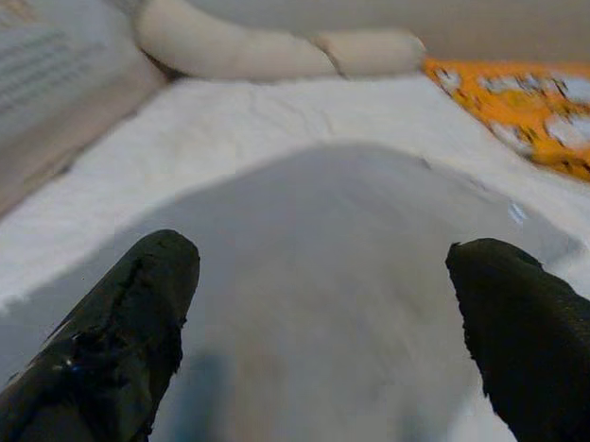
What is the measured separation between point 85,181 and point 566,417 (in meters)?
0.593

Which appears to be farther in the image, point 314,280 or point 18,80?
point 18,80

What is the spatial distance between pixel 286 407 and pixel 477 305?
0.089 metres

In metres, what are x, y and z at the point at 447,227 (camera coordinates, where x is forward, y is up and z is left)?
(0.247, -0.004, -0.097)

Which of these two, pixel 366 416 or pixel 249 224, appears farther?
pixel 249 224

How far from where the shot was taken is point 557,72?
904mm

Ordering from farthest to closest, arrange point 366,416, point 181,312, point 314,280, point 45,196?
point 45,196 → point 314,280 → point 366,416 → point 181,312

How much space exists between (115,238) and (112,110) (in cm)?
59.7

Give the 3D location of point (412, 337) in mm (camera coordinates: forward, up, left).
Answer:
(186, -56, -56)

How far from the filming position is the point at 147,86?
851 millimetres

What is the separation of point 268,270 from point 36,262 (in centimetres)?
33.1

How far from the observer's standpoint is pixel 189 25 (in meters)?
0.895

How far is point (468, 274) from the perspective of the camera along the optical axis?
9.4 centimetres

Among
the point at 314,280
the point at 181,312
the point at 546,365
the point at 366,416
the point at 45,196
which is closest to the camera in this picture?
the point at 546,365

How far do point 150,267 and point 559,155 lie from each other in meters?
0.664

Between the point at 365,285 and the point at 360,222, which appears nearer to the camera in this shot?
the point at 365,285

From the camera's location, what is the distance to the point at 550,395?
0.214 ft

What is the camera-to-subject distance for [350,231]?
8.65 inches

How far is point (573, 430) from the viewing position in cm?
6.1

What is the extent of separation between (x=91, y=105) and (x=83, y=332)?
735 mm

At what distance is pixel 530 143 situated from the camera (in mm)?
629

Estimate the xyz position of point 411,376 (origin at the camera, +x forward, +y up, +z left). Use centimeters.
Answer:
(17.5, -7.0, -5.2)

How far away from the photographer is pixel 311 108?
0.783 m
